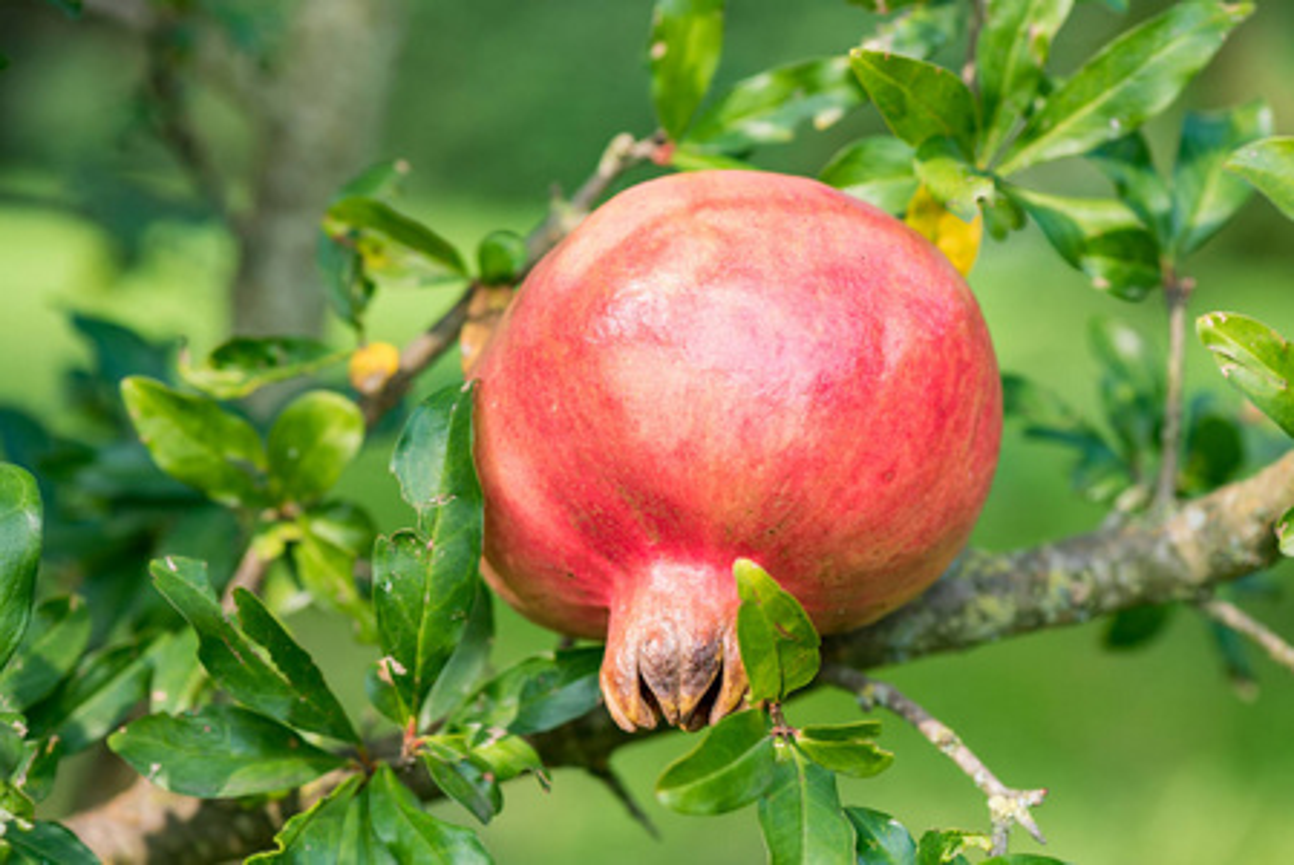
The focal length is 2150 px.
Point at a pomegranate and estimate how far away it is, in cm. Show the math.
Pixel: (730, 425)
Edge pixels: (517, 604), (938, 252)
Apparent size = √((938 − 517)² + (604 − 252)²) = 549 px
Physical size ≈ 8.8 cm
Distance from the camera = focal length × physical size ÷ apparent size = 2150 × 8.8 ÷ 549 = 34.5 cm
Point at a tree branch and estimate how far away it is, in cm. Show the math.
Pixel: (952, 748)
Edge pixels: (834, 664), (1044, 840)
Apparent size = √((1044 − 834)² + (840 − 664)²) = 274 px
Physical size ≈ 4.4 cm
Distance from the camera = focal length × physical size ÷ apparent size = 2150 × 4.4 ÷ 274 = 34.5 cm
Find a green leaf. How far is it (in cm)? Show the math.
Pixel: (220, 753)
Edge pixels: (108, 745), (344, 762)
Apparent size = √((344 − 108)² + (762 − 745)²) = 237 px
Physical size ≈ 4.0 cm
Distance from the camera = focal length × physical size ÷ apparent size = 2150 × 4.0 ÷ 237 = 36.3 cm
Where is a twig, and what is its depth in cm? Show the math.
Pixel: (534, 246)
Edge pixels: (364, 413), (658, 136)
Apparent size = √((658 − 364)² + (413 − 136)²) = 404 px
Physical size ≈ 8.0 cm
Distance from the camera = focal length × physical size ÷ apparent size = 2150 × 8.0 ÷ 404 = 42.6 cm
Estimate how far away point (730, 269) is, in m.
0.342
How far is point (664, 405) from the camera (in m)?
0.336
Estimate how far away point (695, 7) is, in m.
0.419
